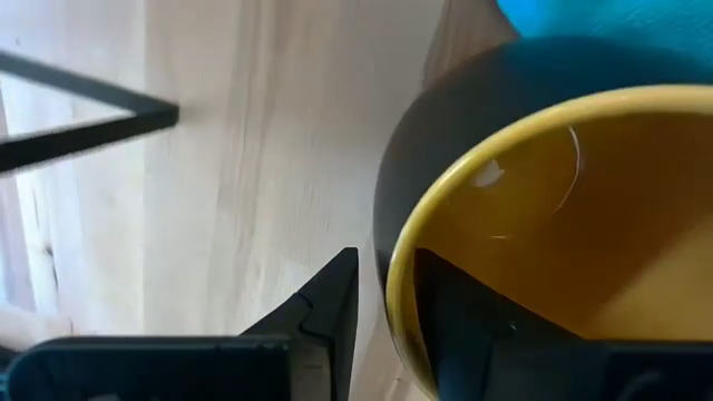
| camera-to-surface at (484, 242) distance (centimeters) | 16.9 |
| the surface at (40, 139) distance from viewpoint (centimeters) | 11.7 |
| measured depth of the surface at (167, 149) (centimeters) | 20.0 |
